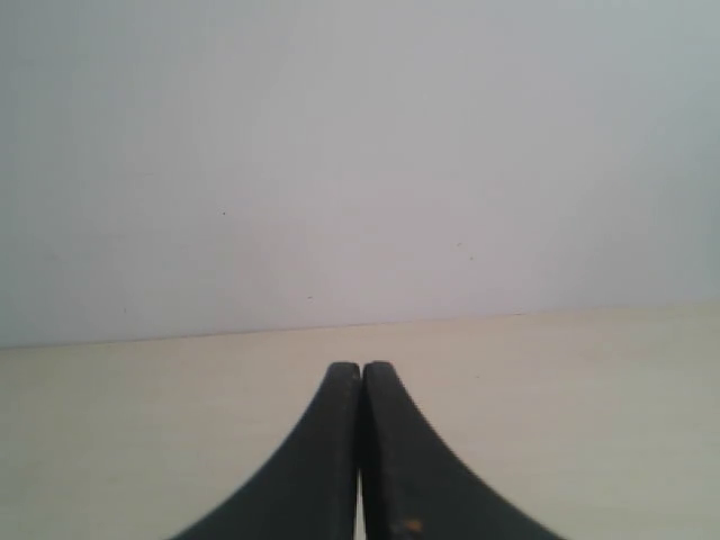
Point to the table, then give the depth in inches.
[563, 406], 20 in
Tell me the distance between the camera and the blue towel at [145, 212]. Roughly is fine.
I can't spot any blue towel.
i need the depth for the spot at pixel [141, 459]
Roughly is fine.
19 in.
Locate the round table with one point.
I can't see the round table here.
